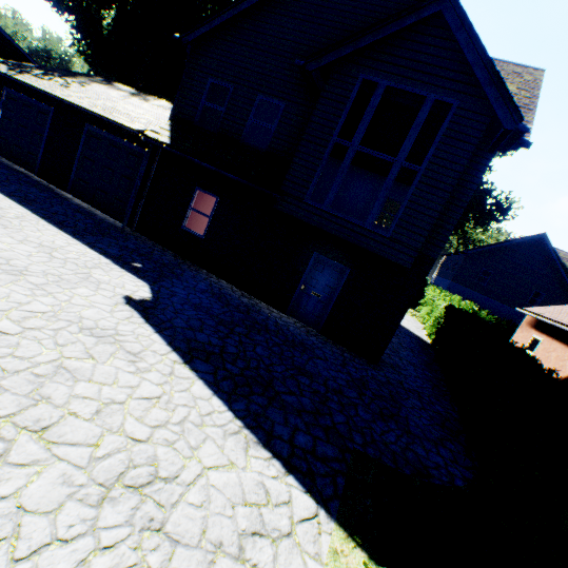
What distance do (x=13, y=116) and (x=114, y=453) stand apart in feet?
59.3

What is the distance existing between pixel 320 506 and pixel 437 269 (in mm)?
55687

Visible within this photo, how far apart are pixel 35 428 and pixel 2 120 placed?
18.1 meters

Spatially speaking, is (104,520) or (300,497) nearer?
(104,520)

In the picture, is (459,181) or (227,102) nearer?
(459,181)

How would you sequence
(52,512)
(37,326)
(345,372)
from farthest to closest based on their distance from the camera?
(345,372) > (37,326) > (52,512)

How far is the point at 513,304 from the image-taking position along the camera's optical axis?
3612 cm

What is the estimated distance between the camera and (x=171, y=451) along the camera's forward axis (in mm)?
3871

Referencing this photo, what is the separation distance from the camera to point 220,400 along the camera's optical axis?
5.21 meters

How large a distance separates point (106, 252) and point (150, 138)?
4330mm

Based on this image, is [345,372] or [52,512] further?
[345,372]

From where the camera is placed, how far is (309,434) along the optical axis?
17.8 feet

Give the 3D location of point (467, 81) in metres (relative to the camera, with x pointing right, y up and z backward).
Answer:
(4.26, 4.73, -8.16)

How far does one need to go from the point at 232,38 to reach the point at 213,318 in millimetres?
9481

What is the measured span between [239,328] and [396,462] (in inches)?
172

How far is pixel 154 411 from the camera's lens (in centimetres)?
435

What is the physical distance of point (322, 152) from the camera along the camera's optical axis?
366 inches

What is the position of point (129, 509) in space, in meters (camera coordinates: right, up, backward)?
(-1.44, -2.09, -3.04)

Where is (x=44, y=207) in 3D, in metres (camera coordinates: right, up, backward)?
(-7.89, 2.53, -10.67)

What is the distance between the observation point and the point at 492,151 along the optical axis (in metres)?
8.93

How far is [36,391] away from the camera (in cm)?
378

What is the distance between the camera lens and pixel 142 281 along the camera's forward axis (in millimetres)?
8363

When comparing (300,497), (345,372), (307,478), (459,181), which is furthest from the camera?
(459,181)
